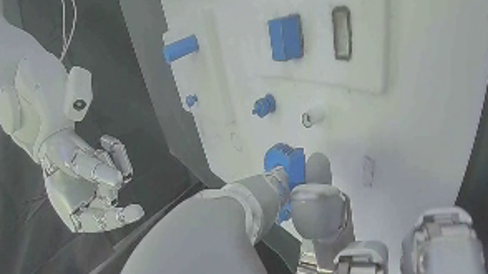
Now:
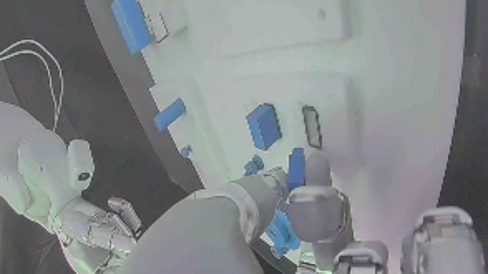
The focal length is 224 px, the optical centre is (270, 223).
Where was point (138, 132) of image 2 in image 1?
[143, 103]
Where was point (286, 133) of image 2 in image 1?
[309, 49]
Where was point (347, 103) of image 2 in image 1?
[384, 2]
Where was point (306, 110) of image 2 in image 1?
[336, 12]
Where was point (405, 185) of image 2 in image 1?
[443, 104]
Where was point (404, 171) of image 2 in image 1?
[442, 86]
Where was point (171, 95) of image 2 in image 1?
[185, 30]
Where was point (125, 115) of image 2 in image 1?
[132, 83]
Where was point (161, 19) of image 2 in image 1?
out of view
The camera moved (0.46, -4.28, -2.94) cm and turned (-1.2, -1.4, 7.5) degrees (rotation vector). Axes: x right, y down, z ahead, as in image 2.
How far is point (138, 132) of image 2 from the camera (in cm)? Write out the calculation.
Match in image 1: (143, 103)
Lens distortion: too large to triangulate
Depth ≈ 100.2 cm
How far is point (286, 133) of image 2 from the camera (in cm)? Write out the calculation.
Match in image 1: (309, 49)
Lens distortion: too large to triangulate
Depth ≈ 15.2 cm
